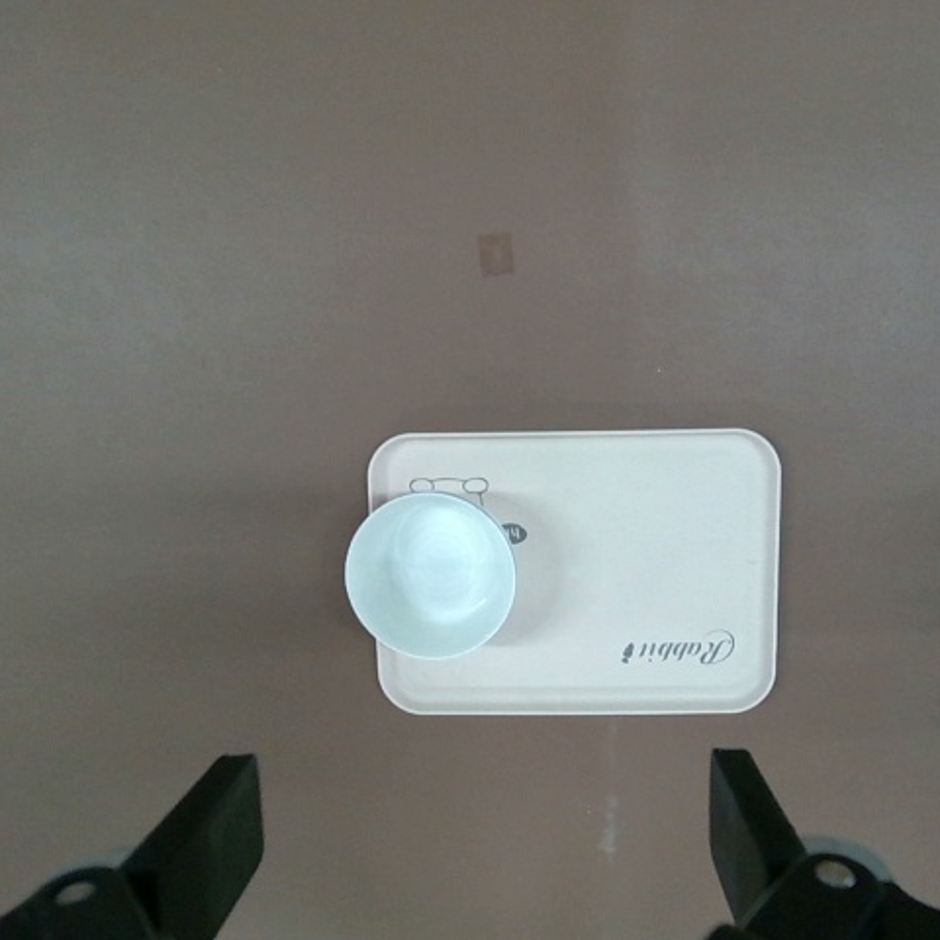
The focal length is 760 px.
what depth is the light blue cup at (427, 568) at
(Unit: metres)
0.568
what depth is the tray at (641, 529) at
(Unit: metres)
0.573
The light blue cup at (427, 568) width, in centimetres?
12.1
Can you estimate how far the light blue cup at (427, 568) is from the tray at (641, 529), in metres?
0.163
